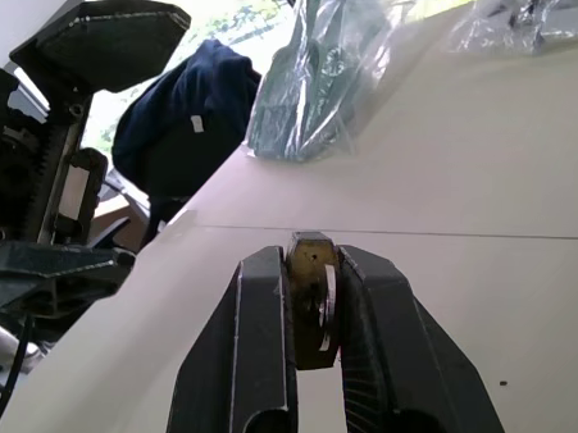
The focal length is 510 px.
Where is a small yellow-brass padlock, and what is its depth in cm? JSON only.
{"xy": [310, 295], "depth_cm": 8.9}
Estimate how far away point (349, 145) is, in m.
0.49
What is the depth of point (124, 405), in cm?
40.8
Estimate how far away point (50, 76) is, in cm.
15.8
